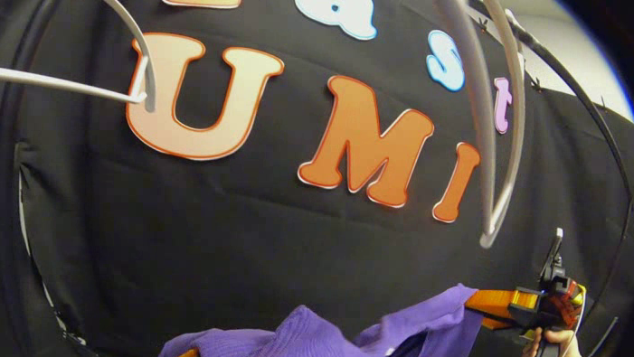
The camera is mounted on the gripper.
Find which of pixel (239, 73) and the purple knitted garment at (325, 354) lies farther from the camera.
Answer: pixel (239, 73)
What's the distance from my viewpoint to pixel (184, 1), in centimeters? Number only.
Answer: 48.5
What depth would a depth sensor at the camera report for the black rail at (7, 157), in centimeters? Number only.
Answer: 34.2
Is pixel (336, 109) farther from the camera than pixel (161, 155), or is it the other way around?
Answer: pixel (336, 109)
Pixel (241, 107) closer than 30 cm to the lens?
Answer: no
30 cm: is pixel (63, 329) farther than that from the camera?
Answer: yes
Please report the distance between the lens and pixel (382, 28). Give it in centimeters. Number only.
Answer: 69.0
